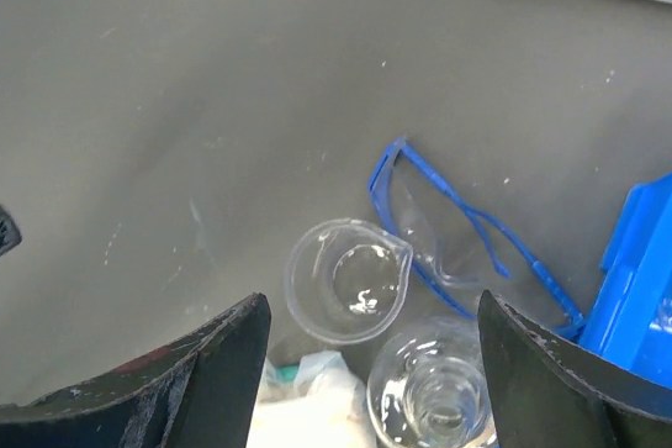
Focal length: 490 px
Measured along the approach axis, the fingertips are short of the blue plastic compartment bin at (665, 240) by 4.4 cm.
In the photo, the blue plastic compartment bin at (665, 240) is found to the right of the gripper.
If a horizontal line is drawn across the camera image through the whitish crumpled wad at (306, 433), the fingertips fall above it.
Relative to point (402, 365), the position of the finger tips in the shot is higher.
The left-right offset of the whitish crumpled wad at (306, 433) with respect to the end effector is 3.7 cm to the left.
